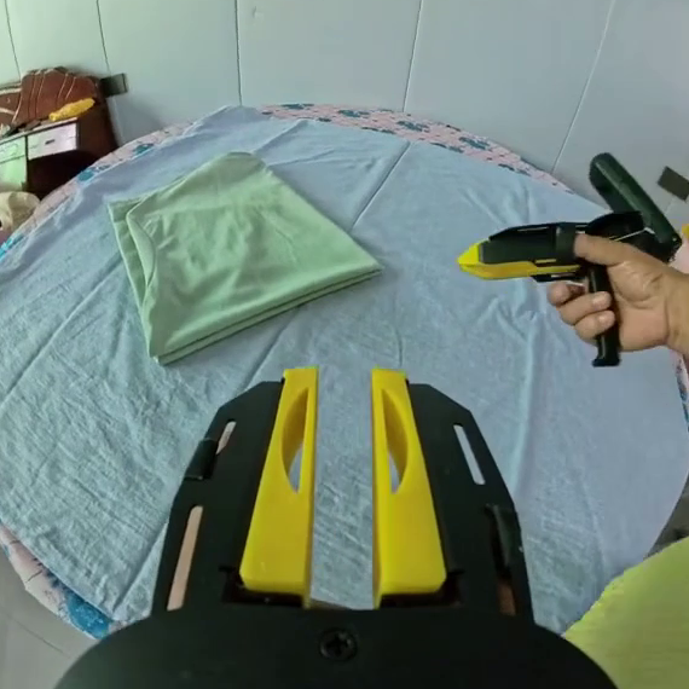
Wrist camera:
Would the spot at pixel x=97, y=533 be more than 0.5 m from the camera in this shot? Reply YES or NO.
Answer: NO
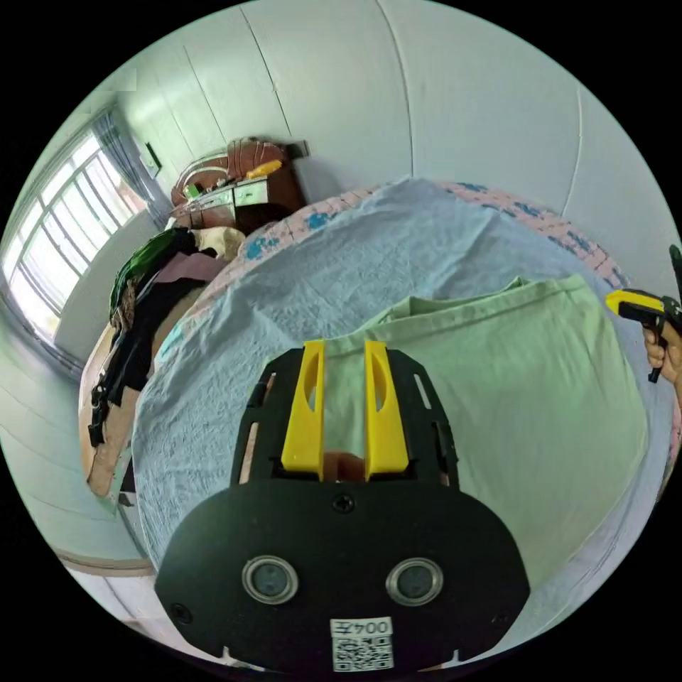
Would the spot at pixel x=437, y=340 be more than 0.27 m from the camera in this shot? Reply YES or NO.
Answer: NO
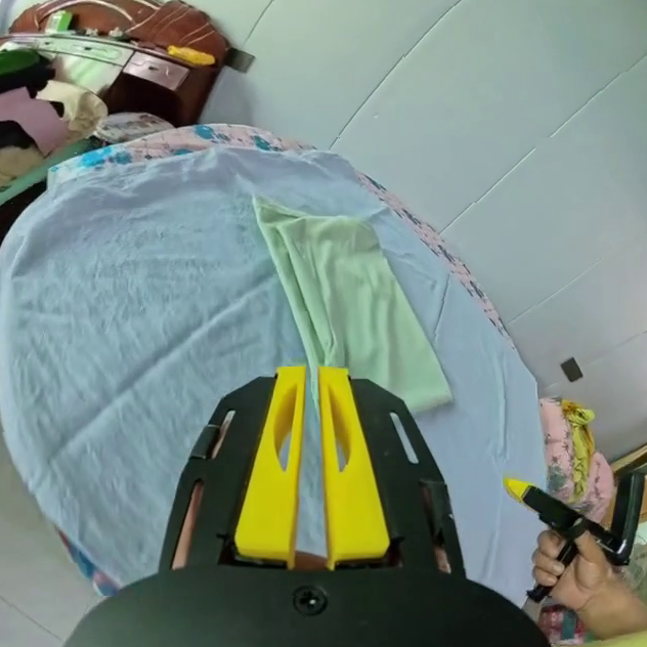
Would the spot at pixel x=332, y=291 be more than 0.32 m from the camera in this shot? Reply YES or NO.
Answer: YES
